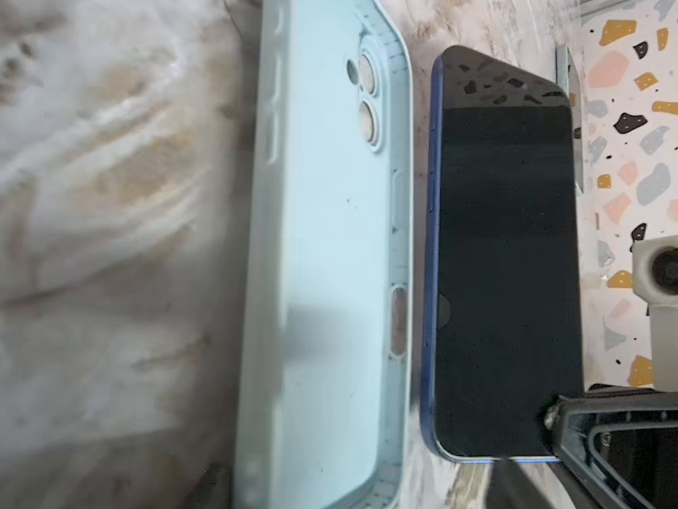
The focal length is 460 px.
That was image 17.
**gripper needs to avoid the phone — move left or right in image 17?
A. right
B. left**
B. left

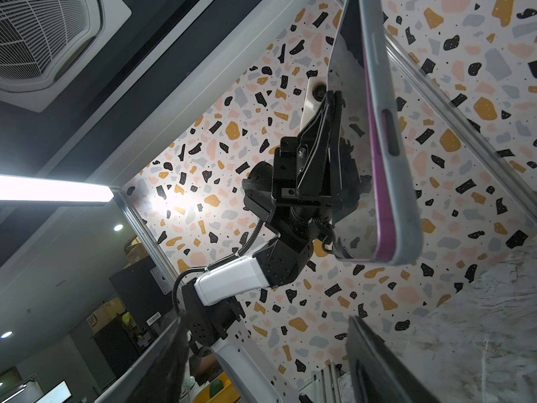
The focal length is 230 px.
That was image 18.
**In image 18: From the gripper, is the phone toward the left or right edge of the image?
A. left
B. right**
B. right

